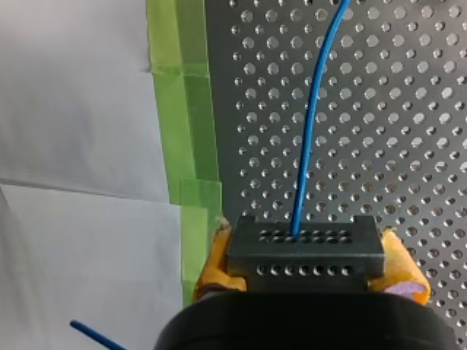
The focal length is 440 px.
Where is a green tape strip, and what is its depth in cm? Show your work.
Location: (184, 110)
Edges: (164, 153), (215, 148)
Size in pixels = sqrt((215 - 164)^2 + (153 - 148)^2) = 51 px
Actual size: about 4.8 cm
Depth = focal length * actual size / size in pixels = 440 * 4.8 / 51 = 41.4 cm
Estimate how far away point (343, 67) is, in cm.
35.4
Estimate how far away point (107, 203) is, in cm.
42.9
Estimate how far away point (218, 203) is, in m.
0.408
